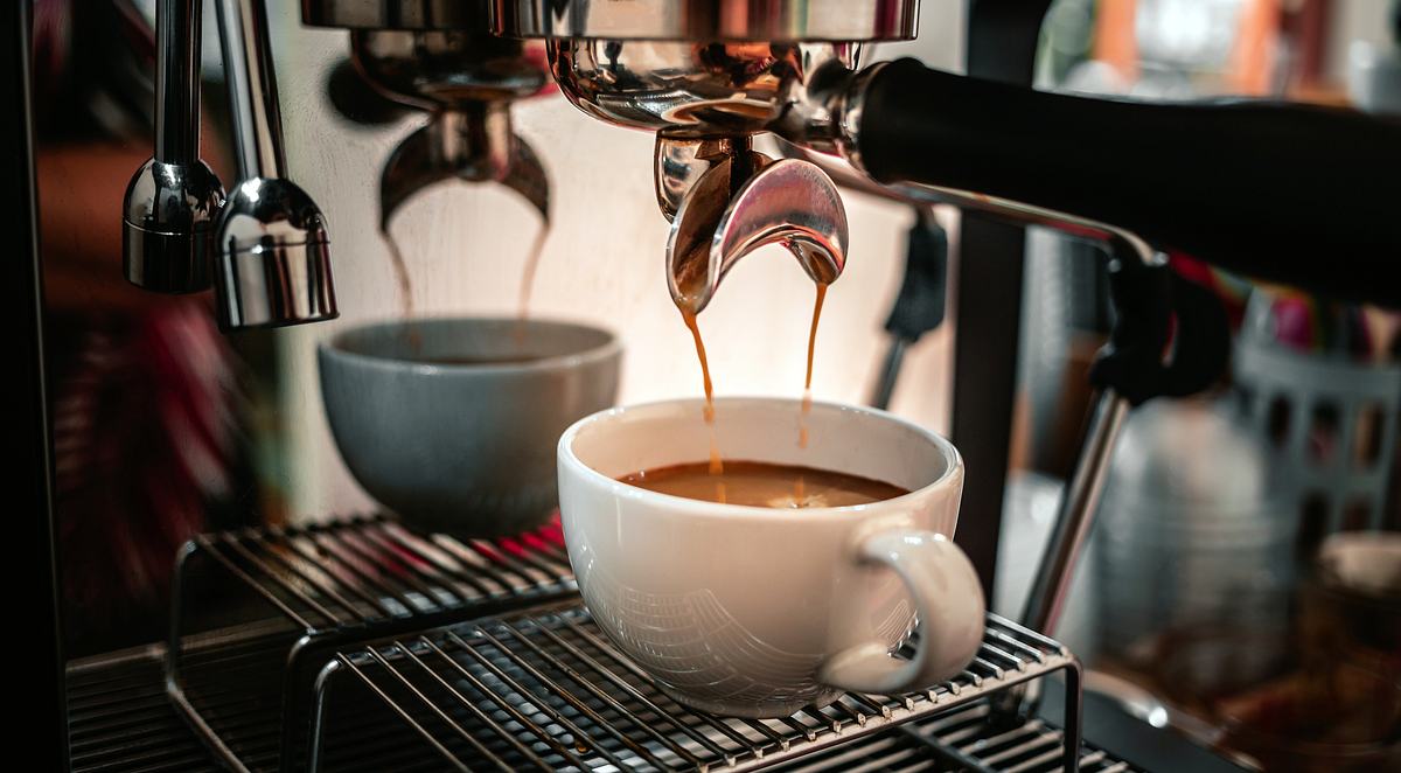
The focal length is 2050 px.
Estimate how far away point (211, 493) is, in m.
0.561
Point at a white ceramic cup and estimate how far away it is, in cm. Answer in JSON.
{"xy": [769, 562], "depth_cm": 49.8}
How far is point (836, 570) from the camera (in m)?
0.500
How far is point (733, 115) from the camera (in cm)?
49.7
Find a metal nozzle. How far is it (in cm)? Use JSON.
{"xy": [745, 216], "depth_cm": 48.2}
